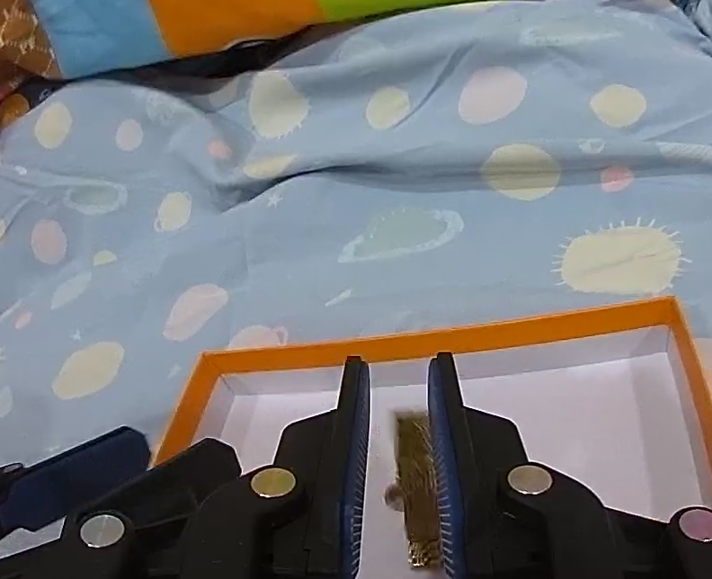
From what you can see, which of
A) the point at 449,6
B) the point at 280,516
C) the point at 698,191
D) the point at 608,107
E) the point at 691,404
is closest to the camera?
the point at 280,516

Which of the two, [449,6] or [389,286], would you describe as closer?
[389,286]

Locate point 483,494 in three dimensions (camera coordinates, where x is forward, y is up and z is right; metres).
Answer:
(0.078, -0.031, 0.018)

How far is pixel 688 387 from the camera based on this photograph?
17.1 centimetres

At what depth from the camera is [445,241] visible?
305mm

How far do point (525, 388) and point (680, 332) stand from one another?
0.065 m

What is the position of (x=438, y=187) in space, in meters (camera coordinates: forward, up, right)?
(0.326, 0.060, 0.049)

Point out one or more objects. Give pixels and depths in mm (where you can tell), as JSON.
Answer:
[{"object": "box", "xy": [699, 388], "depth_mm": 159}, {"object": "blurred gold watch band", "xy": [413, 465]}]

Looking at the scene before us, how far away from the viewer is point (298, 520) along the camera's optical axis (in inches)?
3.13

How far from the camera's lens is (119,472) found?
164mm

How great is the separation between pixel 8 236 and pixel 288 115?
0.320 metres

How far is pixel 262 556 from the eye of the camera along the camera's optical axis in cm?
7.0

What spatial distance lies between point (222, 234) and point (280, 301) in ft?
0.238

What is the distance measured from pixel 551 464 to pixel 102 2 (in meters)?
0.463

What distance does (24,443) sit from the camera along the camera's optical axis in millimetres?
283

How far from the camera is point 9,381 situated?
335 mm

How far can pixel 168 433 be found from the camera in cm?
22.0

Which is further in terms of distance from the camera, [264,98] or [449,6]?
[264,98]
